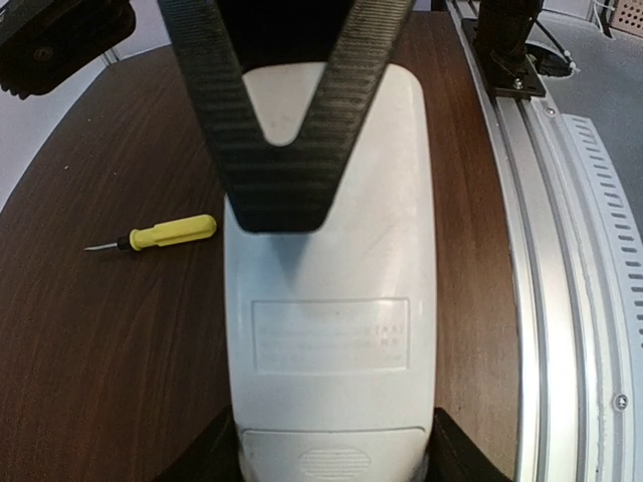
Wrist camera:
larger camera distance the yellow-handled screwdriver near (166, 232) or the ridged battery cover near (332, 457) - The yellow-handled screwdriver.
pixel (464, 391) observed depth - 17.9 centimetres.
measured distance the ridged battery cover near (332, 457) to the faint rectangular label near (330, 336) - 3.3 centimetres.
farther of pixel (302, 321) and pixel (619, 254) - Pixel (619, 254).
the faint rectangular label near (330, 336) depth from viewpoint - 7.7 centimetres.
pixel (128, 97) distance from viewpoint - 44.0 centimetres.
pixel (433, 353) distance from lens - 7.9 centimetres.
